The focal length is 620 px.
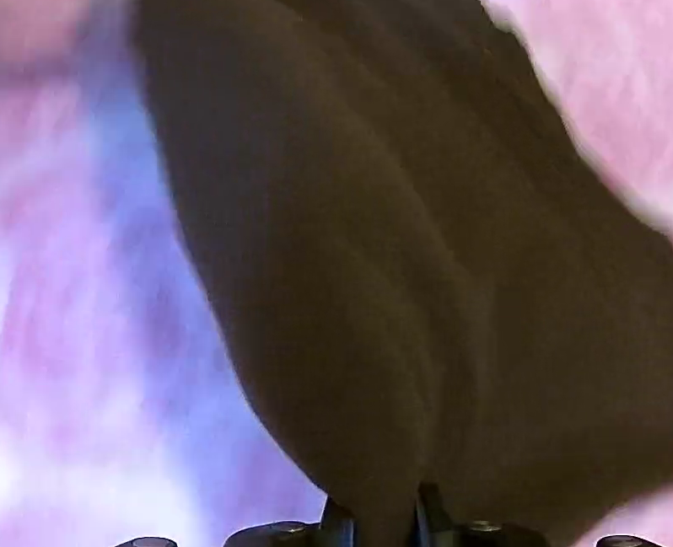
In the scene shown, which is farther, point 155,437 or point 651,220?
point 651,220

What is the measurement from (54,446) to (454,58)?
8.54 inches

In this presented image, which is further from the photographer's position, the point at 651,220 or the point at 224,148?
the point at 651,220

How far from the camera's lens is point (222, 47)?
0.196 metres

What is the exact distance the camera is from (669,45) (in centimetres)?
44.3

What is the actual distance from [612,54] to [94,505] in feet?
1.358

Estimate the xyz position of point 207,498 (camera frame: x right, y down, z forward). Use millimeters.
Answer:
(-41, 69, 183)

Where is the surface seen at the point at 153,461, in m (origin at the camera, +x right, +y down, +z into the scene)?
(-0.057, 0.057, 0.183)

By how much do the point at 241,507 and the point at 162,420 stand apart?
0.037m

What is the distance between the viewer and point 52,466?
172mm

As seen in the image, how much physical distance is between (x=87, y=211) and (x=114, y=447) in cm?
8.5

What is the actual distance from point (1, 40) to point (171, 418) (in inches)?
7.23

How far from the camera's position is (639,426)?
0.209m

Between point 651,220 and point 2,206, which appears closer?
point 2,206

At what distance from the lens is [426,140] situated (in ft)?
0.751

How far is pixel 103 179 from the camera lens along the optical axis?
0.222m

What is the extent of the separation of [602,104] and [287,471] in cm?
29.6

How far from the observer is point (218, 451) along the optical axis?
7.53 inches

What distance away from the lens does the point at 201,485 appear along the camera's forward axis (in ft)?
0.605

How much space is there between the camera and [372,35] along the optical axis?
0.246 metres

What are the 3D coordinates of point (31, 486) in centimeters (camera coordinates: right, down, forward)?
(-9.4, 6.2, 16.8)
